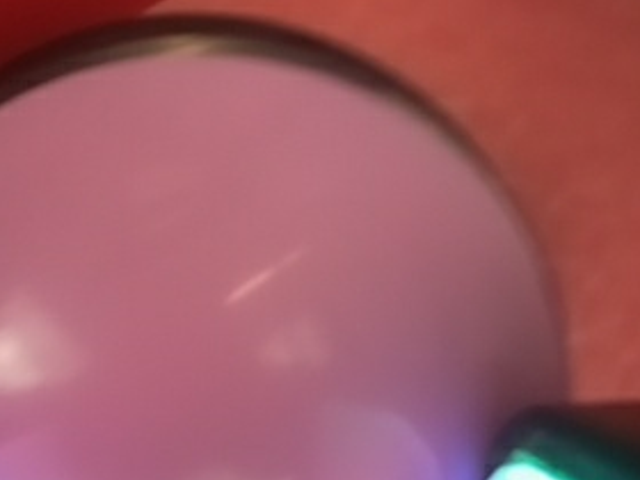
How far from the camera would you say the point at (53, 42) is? 8 centimeters
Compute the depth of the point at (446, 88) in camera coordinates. 10 centimeters
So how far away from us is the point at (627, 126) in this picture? 10 centimeters
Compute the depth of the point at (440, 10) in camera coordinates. 10 centimeters
